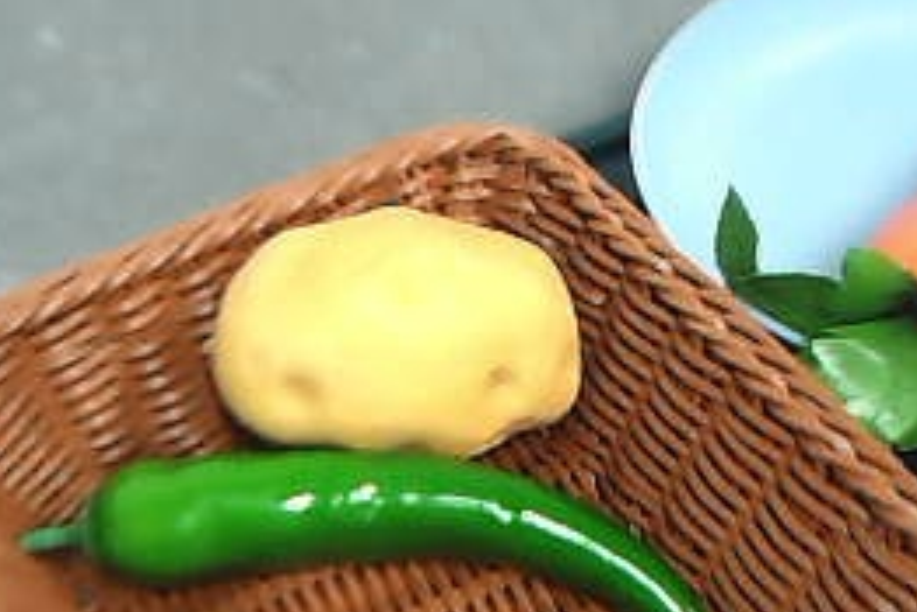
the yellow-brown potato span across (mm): 58
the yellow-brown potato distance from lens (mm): 365
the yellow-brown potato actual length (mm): 87
